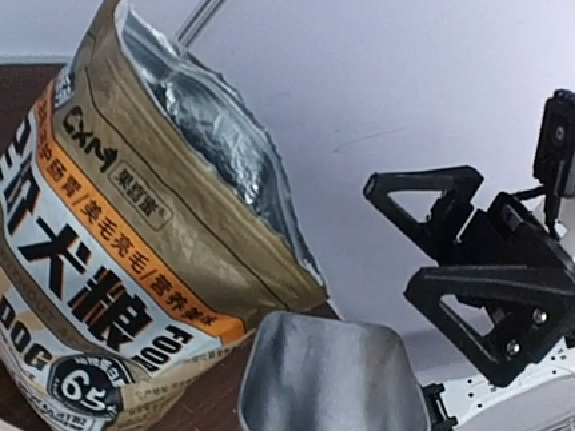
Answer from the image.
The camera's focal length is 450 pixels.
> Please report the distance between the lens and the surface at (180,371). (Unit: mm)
281 millimetres
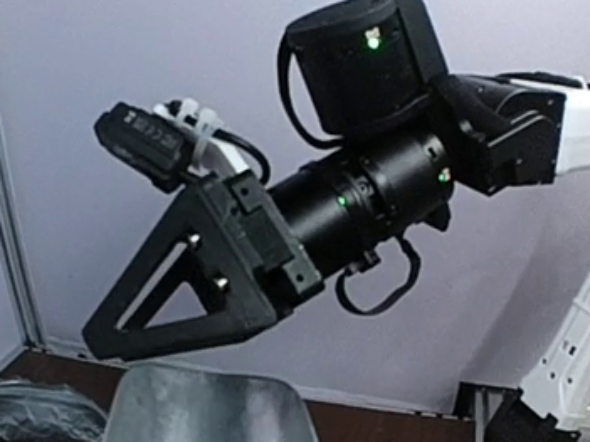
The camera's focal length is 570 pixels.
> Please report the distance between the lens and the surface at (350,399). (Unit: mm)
796 millimetres
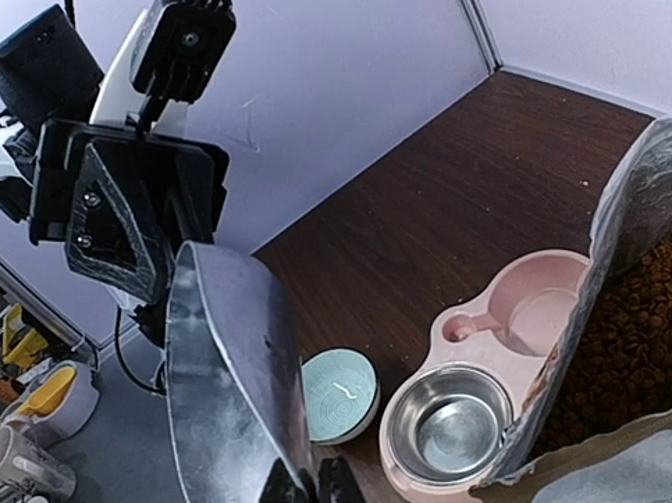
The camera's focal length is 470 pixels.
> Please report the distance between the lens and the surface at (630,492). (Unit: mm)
148 millimetres
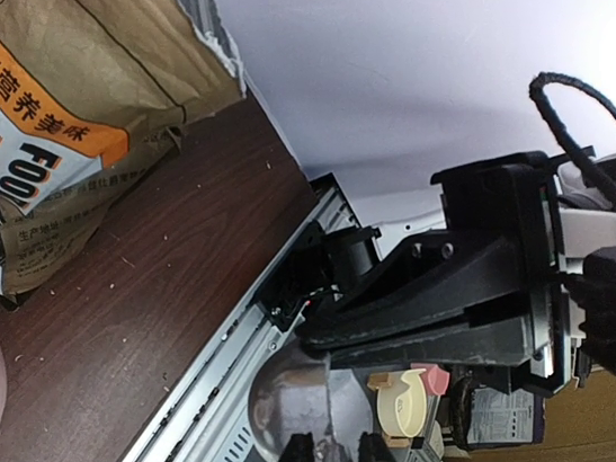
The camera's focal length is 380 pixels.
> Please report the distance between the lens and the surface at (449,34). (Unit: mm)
491 millimetres
